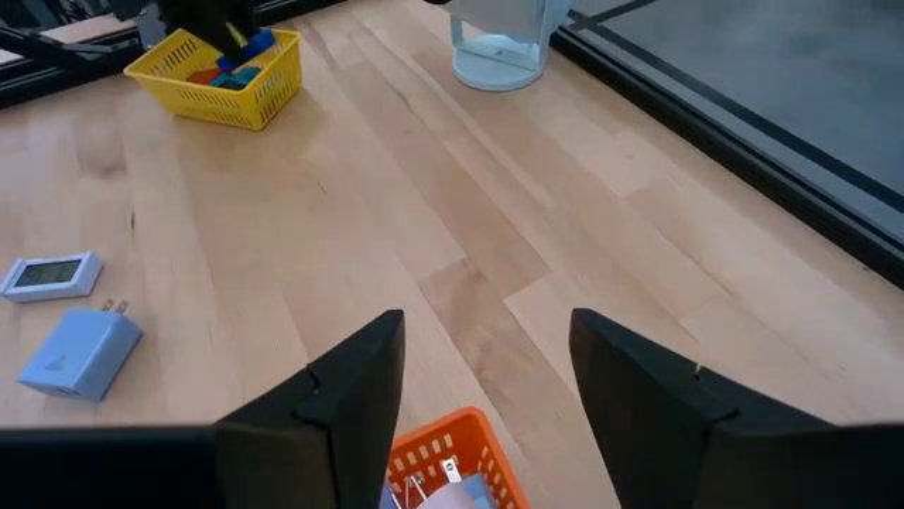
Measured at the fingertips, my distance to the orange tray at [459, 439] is 15cm.
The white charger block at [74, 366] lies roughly 33cm from the fingertips.
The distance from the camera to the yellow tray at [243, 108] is 46cm.
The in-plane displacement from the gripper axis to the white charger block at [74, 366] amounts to 26cm left and 12cm down.
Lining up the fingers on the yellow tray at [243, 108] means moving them 22cm left and 3cm up.
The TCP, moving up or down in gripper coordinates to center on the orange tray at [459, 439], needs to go 12cm down.
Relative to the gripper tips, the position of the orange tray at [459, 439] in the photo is lower.
